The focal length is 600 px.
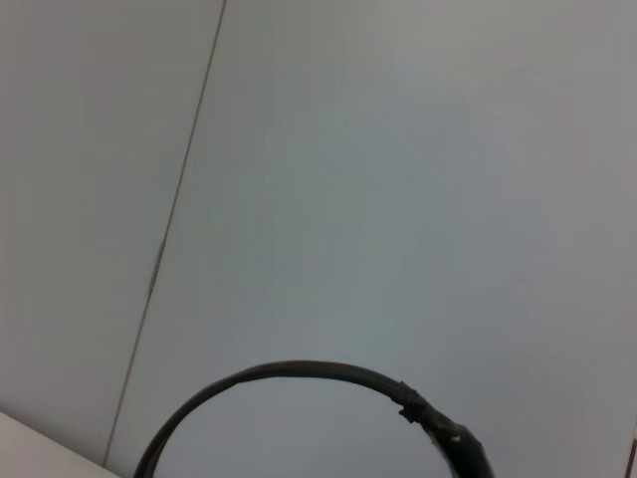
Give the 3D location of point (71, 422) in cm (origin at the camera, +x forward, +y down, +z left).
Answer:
(56.7, 17.0, 23.7)

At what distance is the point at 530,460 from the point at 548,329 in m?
0.087

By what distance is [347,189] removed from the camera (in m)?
0.480

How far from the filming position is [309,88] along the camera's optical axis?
0.506 metres

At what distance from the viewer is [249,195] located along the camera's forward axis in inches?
20.44

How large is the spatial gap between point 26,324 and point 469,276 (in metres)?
0.443

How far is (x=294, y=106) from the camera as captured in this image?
1.674 feet

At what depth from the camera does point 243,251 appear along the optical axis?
514 mm

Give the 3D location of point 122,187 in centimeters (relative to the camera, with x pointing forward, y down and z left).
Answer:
(58.1, -5.1, 19.4)

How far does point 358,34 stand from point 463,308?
9.26 inches

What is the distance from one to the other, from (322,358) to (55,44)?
447mm

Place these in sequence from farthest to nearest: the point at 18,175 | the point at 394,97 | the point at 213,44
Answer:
the point at 18,175 → the point at 213,44 → the point at 394,97

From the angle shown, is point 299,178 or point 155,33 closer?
point 299,178

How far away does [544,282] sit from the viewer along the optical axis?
0.411 metres

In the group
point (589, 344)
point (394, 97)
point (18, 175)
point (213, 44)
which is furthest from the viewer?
point (18, 175)

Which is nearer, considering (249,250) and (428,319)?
(428,319)

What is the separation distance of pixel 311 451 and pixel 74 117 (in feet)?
1.341

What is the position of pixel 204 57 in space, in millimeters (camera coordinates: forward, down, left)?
(556, -168, 111)

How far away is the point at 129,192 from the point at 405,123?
0.902ft

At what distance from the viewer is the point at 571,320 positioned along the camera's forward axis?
15.83 inches

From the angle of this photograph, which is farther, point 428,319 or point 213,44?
point 213,44

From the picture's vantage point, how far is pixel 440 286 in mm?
440

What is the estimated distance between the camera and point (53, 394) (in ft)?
1.906
